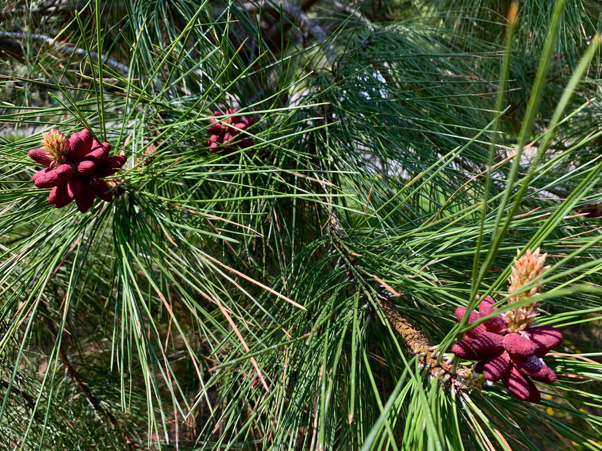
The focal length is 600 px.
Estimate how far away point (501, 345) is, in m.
0.322
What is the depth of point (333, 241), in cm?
47.4
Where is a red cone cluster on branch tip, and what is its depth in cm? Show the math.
Pixel: (508, 351)
Edges: (456, 316), (555, 379)
Apparent size = √((555 - 456)² + (379 - 316)²) = 117 px
Physical size ≈ 6.2 cm
Depth = focal length · physical size / apparent size = 600 · 6.2 / 117 = 31.8 cm
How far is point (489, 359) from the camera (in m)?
0.323
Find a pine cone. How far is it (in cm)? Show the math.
Pixel: (74, 168)
Edges: (29, 153), (114, 173)
Apparent size = √((114 - 29)² + (173 - 153)²) = 87 px
Physical size ≈ 5.9 cm
Depth = focal length · physical size / apparent size = 600 · 5.9 / 87 = 40.7 cm
